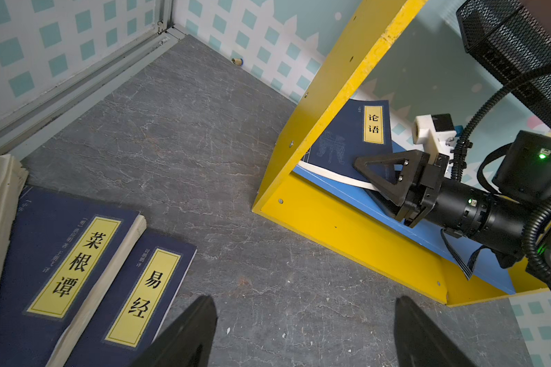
**Judging by the image, how wide do you think the yellow label at (53,300) is? (Unit: centimetres)**
The yellow label at (53,300): about 3.1 cm.

**What is the depth value of the yellow label at (53,300)? (Unit: centimetres)**
Its depth is about 21.5 cm.

**Give the depth of the navy book at (124,325) relative to the camera. (Unit: centimetres)**
It's 24.2 cm away.

